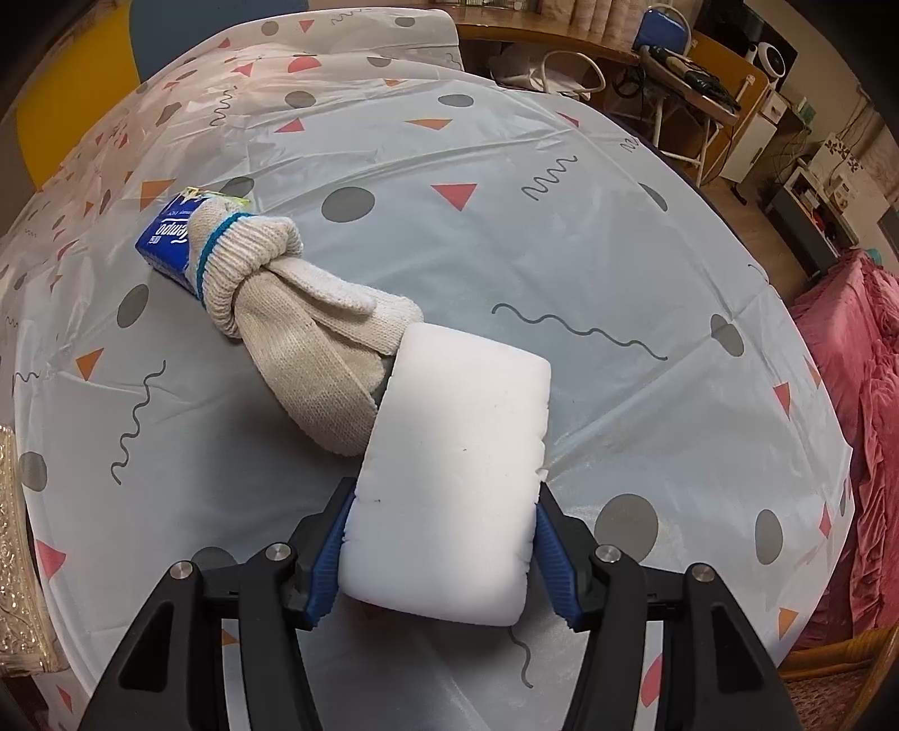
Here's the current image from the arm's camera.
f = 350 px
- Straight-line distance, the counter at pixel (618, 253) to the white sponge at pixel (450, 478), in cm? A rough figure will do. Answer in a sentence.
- The distance separating the counter at pixel (618, 253) and the white sponge at pixel (450, 478) is roughly 16 centimetres.
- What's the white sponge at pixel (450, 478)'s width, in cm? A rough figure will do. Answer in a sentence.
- To fit around the white sponge at pixel (450, 478), the fingers should spread 6 centimetres.
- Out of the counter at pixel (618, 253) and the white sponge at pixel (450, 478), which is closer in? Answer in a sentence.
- Between the counter at pixel (618, 253) and the white sponge at pixel (450, 478), the one that comes first in depth is the white sponge.
